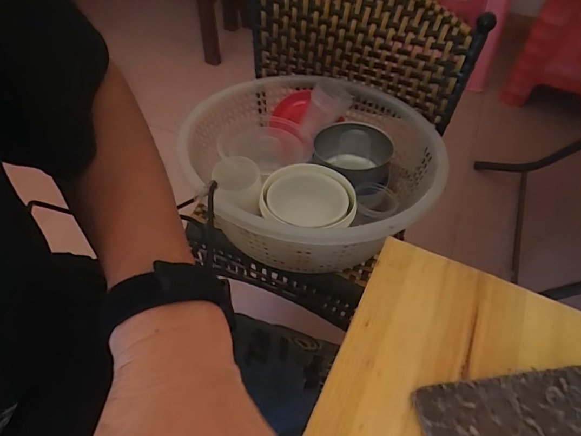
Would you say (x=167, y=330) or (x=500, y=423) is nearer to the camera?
(x=167, y=330)

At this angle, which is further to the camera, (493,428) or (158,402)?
(493,428)

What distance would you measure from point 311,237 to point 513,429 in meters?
0.246

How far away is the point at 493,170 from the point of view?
46.39 inches

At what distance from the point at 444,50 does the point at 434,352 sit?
0.474 meters

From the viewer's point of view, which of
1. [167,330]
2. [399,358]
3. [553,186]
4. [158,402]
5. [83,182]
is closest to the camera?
[158,402]

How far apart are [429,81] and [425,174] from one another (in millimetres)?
159

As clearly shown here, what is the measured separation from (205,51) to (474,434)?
171.9cm

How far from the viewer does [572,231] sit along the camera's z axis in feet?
3.559

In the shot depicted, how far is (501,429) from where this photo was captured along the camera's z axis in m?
0.257

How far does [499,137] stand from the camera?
1.465m

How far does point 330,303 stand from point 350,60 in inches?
15.23

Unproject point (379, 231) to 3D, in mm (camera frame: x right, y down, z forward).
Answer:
(98, 15, 447)

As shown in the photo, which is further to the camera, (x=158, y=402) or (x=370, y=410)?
(x=370, y=410)

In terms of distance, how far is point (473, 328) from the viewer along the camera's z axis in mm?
313

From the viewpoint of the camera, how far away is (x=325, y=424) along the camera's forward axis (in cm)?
26.6

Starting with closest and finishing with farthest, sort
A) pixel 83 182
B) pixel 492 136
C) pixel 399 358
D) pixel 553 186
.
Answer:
pixel 83 182 < pixel 399 358 < pixel 553 186 < pixel 492 136

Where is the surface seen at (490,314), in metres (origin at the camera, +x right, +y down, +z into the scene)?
(0.159, 0.077, 0.322)

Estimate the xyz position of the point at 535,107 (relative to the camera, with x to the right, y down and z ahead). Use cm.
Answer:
(82.5, -37.0, 136.0)

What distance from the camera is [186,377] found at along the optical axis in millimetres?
184

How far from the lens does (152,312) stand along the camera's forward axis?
199 millimetres

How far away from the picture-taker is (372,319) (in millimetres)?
313

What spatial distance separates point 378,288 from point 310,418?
113mm
